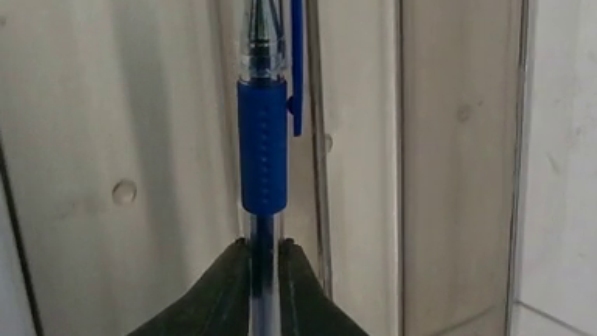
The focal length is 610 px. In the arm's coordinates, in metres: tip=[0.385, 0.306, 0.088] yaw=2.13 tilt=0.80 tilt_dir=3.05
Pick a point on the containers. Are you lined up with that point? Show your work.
Containers: at (56, 44)
Going straight down, the gripper lands at: (161, 190)
Gap right in the picture ≈ -0.031 m
Gap up in the picture ≈ 0.049 m
Picture right, in the arm's axes = (cos(yaw), sin(yaw)) = (cos(2.13), sin(2.13)) = (-0.531, 0.848)
Picture up, in the arm's axes = (-sin(yaw), cos(yaw)) = (-0.848, -0.531)
Move = gap right × picture right + gap up × picture up = -0.031 × (-0.531, 0.848) + 0.049 × (-0.848, -0.531) = (-0.025, -0.052) m
Target = tip + move = (0.385, 0.306) + (-0.025, -0.052) = (0.360, 0.254) m
Distance to move = √((-0.025)² + (-0.052)²) = 0.058 m
Lined up (within 0.02 m)? 0.058 ≥ 0.02, so no
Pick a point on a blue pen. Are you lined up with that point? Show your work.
Blue pen: at (266, 120)
Going straight down, the gripper lands at: (161, 190)
Gap right in the picture ≈ -0.006 m (measured in the arm's xy plane; from this camera angle, the point appears right of the landing spot)
Gap up in the picture ≈ 0.036 m
Picture right, in the arm's axes = (cos(yaw), sin(yaw)) = (cos(2.13), sin(2.13)) = (-0.531, 0.848)
Picture up, in the arm's axes = (-sin(yaw), cos(yaw)) = (-0.848, -0.531)
Move = gap right × picture right + gap up × picture up = -0.006 × (-0.531, 0.848) + 0.036 × (-0.848, -0.531) = (-0.027, -0.024) m
Target = tip + move = (0.385, 0.306) + (-0.027, -0.024) = (0.358, 0.282) m
Distance to move = √((-0.027)² + (-0.024)²) = 0.036 m
Lined up (within 0.02 m)? 0.036 ≥ 0.02, so no
